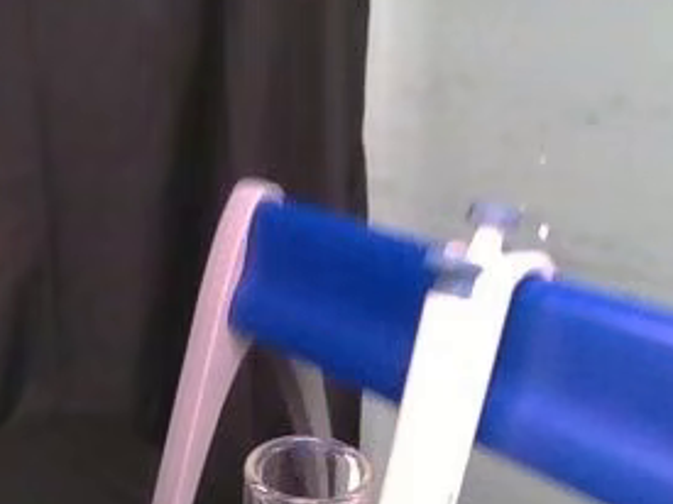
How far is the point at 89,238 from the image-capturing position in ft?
2.705

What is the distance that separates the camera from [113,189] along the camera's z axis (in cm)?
82.3

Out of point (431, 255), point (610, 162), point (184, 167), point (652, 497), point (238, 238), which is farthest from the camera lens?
point (184, 167)

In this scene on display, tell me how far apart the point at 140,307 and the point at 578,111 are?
40.6cm

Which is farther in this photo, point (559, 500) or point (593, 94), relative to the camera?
point (559, 500)

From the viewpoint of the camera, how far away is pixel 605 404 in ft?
1.122

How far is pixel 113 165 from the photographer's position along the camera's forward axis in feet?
2.682

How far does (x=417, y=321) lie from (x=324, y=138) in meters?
0.513

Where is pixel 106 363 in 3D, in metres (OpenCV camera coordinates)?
(-0.211, 0.102, 0.862)

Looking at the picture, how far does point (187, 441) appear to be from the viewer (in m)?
0.502

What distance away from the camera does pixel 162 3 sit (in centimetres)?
80.5

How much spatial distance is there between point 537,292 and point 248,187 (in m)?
0.186

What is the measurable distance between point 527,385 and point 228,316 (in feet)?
0.604

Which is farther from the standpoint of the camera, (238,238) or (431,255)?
(238,238)

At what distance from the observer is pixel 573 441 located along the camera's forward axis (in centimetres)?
34.9

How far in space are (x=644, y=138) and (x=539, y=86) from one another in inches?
3.97

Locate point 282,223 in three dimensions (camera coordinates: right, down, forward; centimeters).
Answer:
(-2.7, -1.4, 47.6)

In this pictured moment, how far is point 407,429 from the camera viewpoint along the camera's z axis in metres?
0.360

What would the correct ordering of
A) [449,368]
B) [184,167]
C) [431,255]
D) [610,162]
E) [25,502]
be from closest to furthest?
1. [449,368]
2. [431,255]
3. [25,502]
4. [610,162]
5. [184,167]

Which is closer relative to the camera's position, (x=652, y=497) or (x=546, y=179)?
(x=652, y=497)

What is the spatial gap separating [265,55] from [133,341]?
0.926ft

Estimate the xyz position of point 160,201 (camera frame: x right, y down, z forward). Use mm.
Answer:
(-157, -44, 845)

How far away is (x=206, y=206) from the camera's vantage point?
864 millimetres
